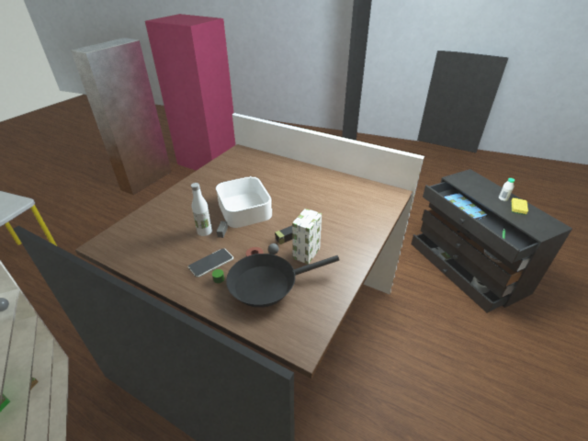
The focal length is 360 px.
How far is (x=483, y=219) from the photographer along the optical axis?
2125 mm

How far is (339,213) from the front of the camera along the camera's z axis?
1614 mm

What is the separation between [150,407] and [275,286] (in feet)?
3.157

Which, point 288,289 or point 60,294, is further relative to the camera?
point 60,294

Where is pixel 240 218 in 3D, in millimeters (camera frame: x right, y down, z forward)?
(-226, -10, 1512)

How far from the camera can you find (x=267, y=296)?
4.054ft

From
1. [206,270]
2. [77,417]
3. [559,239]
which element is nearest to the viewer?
[206,270]

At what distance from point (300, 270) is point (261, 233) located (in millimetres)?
307

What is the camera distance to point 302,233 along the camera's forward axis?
1.285 meters

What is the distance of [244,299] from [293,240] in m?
0.275

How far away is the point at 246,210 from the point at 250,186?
252 millimetres

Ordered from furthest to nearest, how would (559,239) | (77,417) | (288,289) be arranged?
(559,239), (77,417), (288,289)

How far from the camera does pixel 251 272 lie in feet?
4.346

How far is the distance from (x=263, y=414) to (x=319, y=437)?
2.454ft

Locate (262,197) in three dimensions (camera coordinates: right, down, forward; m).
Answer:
(-0.148, -0.110, 1.682)

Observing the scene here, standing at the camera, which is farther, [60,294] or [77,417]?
[77,417]

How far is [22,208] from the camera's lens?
216.5 cm

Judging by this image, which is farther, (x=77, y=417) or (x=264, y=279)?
(x=77, y=417)

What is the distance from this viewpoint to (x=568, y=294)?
221.2 centimetres

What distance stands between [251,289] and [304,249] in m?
0.242

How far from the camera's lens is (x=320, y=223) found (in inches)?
52.81

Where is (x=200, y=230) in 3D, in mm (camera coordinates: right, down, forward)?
(-383, 40, 1475)

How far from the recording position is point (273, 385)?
0.853 meters
